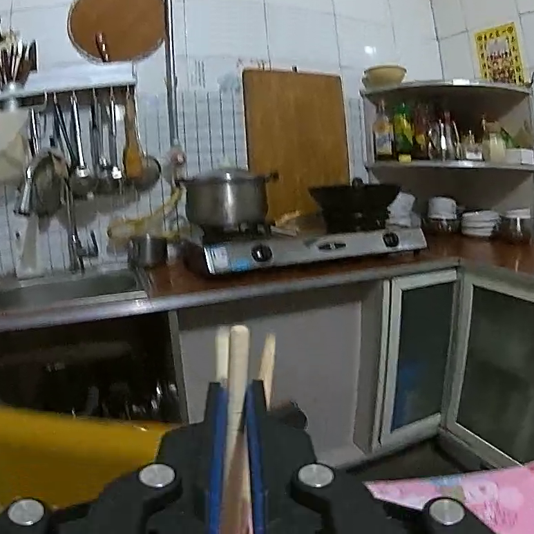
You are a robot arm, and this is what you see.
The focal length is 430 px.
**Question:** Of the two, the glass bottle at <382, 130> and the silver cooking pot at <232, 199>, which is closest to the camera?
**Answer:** the silver cooking pot

